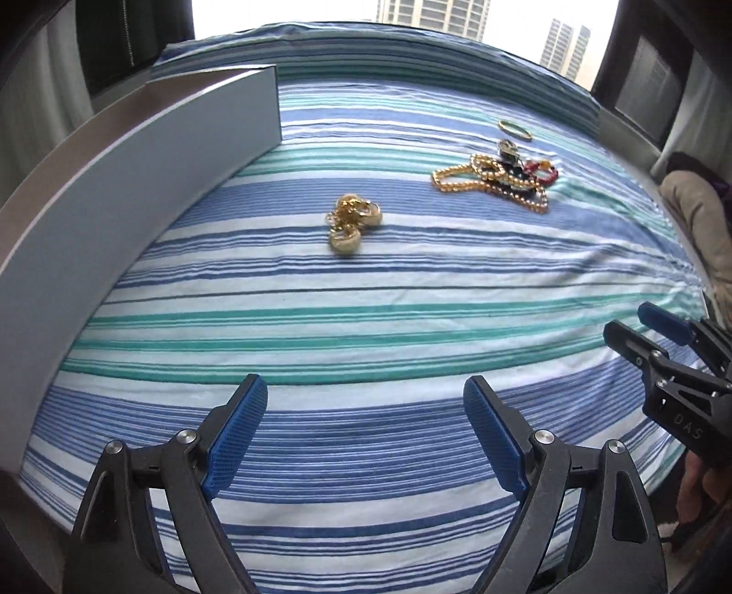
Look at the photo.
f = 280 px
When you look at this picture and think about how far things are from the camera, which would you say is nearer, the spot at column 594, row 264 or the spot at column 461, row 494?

The spot at column 461, row 494.

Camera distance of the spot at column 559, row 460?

5.6 cm.

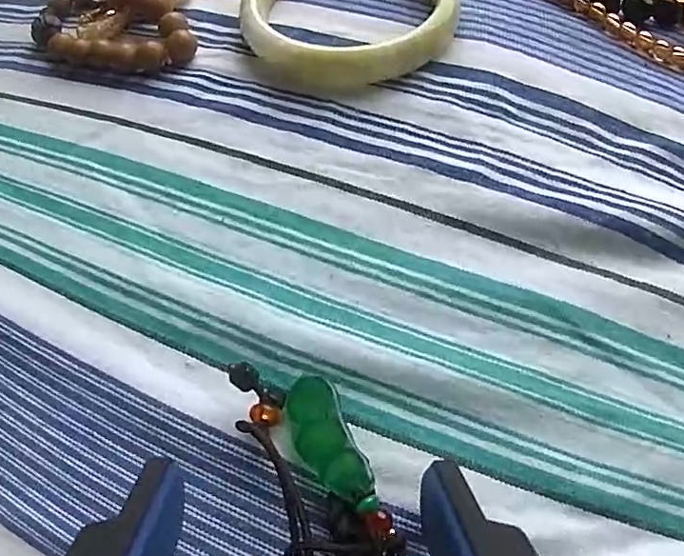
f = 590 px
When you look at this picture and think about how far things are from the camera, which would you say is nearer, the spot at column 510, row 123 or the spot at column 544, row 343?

The spot at column 544, row 343.

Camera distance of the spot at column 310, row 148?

17.1 cm.

